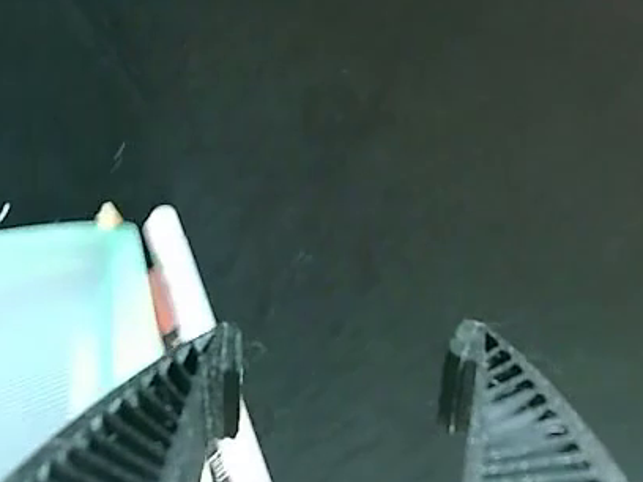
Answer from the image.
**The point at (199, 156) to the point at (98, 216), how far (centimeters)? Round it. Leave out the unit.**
5

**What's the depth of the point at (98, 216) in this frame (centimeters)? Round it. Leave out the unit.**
31

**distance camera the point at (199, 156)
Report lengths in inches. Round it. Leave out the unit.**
13

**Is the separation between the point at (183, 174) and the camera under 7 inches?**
no

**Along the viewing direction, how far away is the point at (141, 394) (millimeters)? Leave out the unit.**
111

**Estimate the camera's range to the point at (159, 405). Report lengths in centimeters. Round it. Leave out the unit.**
11

